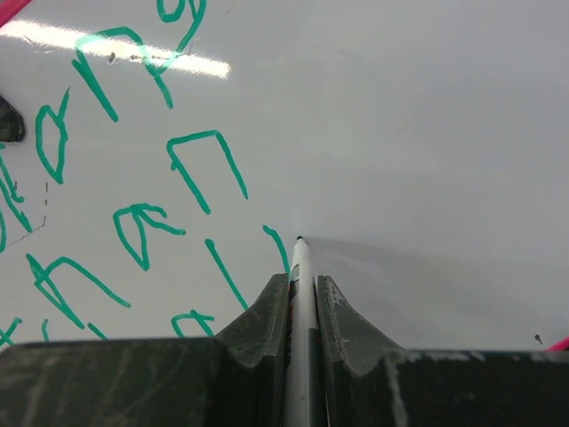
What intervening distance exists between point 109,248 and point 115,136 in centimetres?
5.6

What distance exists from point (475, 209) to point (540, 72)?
0.067 metres

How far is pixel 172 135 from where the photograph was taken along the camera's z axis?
17.7cm

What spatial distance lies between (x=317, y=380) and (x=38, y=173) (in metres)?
0.166

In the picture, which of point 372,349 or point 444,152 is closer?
point 372,349

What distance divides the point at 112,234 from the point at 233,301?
68mm

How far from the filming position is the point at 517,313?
20.2 cm

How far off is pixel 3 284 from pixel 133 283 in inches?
2.57

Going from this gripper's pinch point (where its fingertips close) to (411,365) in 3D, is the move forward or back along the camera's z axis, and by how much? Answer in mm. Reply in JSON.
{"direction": "back", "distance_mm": 115}

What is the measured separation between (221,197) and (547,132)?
155mm

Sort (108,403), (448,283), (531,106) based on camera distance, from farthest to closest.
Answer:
(448,283)
(531,106)
(108,403)

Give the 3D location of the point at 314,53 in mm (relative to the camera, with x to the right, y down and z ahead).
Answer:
(13, -68, 164)

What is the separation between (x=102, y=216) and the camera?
190 millimetres

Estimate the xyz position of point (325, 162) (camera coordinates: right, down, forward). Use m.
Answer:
(0.019, -0.024, 0.178)

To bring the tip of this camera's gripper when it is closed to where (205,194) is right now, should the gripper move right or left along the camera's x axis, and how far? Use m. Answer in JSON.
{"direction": "left", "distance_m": 0.045}

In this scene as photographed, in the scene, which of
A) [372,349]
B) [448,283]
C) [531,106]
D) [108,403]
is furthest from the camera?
[448,283]

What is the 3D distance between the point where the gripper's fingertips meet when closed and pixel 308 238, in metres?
0.046

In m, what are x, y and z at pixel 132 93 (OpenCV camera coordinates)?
(-0.066, -0.052, 0.172)

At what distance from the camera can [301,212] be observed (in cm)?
18.7

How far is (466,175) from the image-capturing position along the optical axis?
178mm

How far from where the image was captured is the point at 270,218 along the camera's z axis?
0.188 metres

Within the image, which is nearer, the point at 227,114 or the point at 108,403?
the point at 108,403

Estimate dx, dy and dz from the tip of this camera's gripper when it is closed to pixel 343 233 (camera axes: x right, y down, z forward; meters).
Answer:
(0.021, -0.018, 0.042)

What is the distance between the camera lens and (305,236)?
191 mm

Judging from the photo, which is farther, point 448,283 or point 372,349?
point 448,283

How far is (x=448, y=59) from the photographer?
0.530ft

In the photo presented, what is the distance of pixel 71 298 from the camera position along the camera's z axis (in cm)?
20.5
